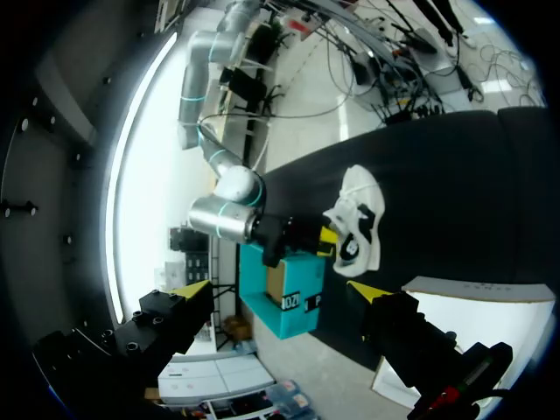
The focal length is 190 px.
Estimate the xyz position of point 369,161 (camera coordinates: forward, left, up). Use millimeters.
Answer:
(465, -253, 151)

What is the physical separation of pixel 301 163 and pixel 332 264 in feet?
1.410

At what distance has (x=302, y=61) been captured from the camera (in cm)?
212.6

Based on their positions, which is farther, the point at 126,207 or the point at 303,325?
the point at 126,207

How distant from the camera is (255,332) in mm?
2752

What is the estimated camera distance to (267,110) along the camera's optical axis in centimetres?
279.4

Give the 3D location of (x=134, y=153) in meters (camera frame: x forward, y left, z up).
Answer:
(2.303, 2.495, 1.048)

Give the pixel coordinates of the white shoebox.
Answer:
(472,306)

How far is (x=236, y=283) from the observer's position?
3.382 m

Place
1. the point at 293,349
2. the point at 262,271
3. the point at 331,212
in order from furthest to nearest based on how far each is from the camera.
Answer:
the point at 293,349, the point at 262,271, the point at 331,212

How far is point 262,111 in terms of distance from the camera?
111.66 inches

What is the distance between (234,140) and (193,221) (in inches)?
132.66

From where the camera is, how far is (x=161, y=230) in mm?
2623

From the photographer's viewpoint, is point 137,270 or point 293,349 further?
point 137,270

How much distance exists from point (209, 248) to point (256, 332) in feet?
5.406

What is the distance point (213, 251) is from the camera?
317.2 centimetres

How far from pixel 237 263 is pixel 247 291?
8.917 feet

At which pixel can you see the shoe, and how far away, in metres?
(359, 220), 0.410 metres

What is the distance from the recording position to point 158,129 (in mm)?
2502
